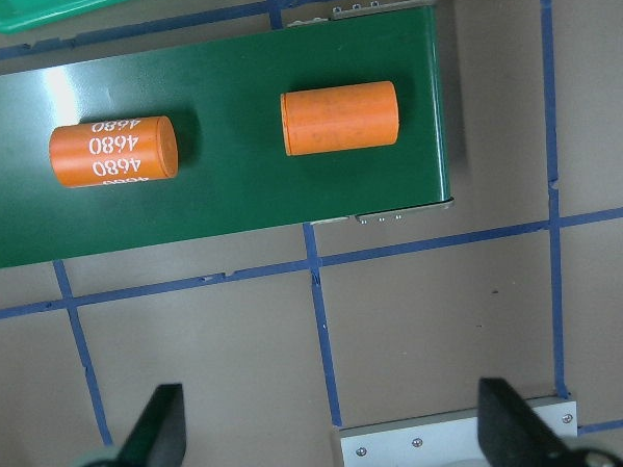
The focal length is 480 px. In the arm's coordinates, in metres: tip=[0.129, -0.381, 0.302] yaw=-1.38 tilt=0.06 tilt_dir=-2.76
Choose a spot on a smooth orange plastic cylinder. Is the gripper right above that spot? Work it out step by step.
Smooth orange plastic cylinder: pixel (346, 118)
Where the gripper would land: (301, 224)
Offset right in the picture ≈ 0.032 m
Offset up in the picture ≈ 0.095 m
Picture right, in the arm's axes = (cos(yaw), sin(yaw)) = (cos(-1.38), sin(-1.38)) = (0.190, -0.982)
Picture up, in the arm's axes = (-sin(yaw), cos(yaw)) = (0.982, 0.190)
Move = offset right · picture right + offset up · picture up = 0.032 · (0.190, -0.982) + 0.095 · (0.982, 0.190) = (0.099, -0.013) m
Target = tip + move = (0.129, -0.381) + (0.099, -0.013) = (0.228, -0.394) m
Length of the move = √(0.099² + (-0.013)²) = 0.100 m
Lined up (within 0.02 m)? 0.100 ≥ 0.02, so no
